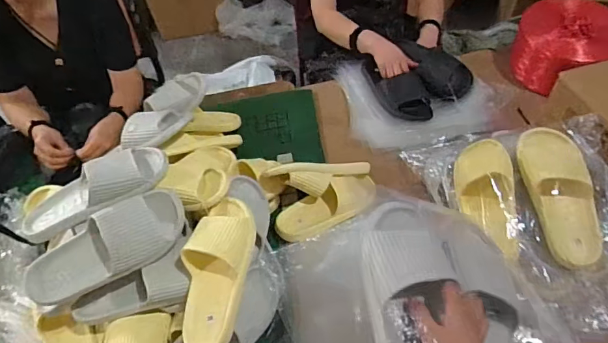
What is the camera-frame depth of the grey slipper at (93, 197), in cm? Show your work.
Opposite edges: (20, 230), (167, 157)
True size parallel to the image plane ~ 29.5 cm
Size in pixels = sqrt((167 - 20)**2 + (230 - 157)**2) = 164 px
Focal length ~ 410 px
Depth = focal length * true size / size in pixels = 410 * 29.5 / 164 = 73.8 cm
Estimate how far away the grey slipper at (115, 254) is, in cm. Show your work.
Opposite edges: (24, 287), (184, 209)
True size parallel to the image plane ~ 31.1 cm
Size in pixels = sqrt((184 - 24)**2 + (287 - 209)**2) = 178 px
Depth = focal length * true size / size in pixels = 410 * 31.1 / 178 = 71.6 cm
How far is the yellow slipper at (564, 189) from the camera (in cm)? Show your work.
Opposite edges: (537, 127), (590, 265)
True size parallel to the image plane ~ 26.1 cm
Size in pixels = sqrt((590 - 537)**2 + (265 - 127)**2) = 148 px
Depth = focal length * true size / size in pixels = 410 * 26.1 / 148 = 72.3 cm
